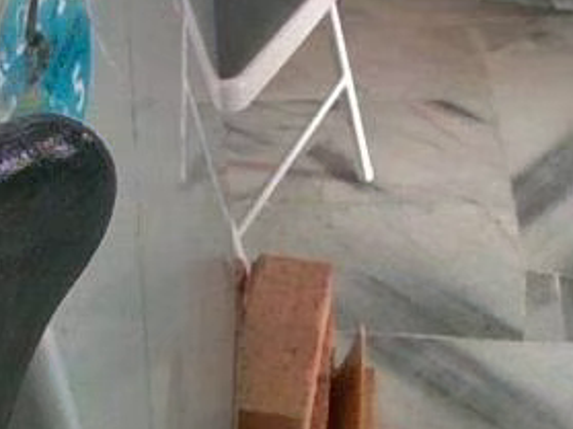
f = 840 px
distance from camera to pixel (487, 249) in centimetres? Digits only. 123.2
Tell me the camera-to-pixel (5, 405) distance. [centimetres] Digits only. 8.4
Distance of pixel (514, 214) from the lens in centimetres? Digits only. 129.3
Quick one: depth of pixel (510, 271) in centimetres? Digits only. 119.4
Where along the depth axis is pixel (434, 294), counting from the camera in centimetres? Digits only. 116.4
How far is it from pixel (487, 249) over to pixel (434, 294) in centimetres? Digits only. 12.7
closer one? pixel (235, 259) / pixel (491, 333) pixel (235, 259)
